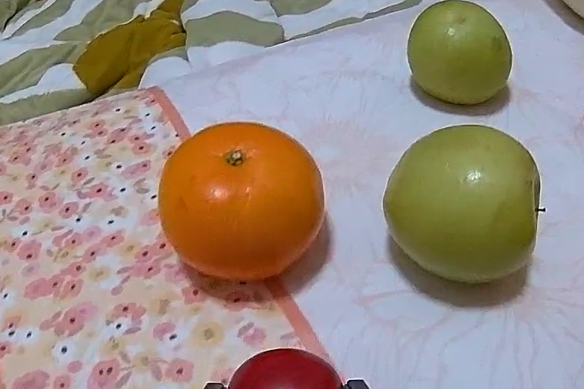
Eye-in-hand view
narrower than 10 cm, the large orange @ (239, 192)? (Y/N)
Y
What is the distance between the camera and the large orange @ (239, 192)? Reply in plain English.
That's 17.6 cm.
what's the real distance the green fruit @ (464, 192) to the large orange @ (239, 192)
Reply in plain English.
Straight line: 7.0 cm.
